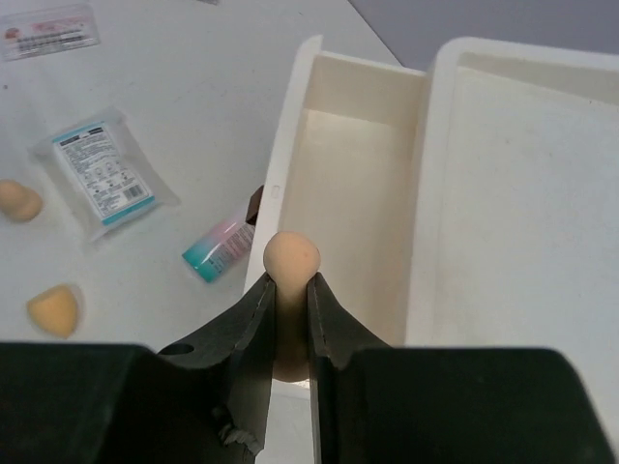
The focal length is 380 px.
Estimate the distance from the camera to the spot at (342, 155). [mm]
325

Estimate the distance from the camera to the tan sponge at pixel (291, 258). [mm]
132

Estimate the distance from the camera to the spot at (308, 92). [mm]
281

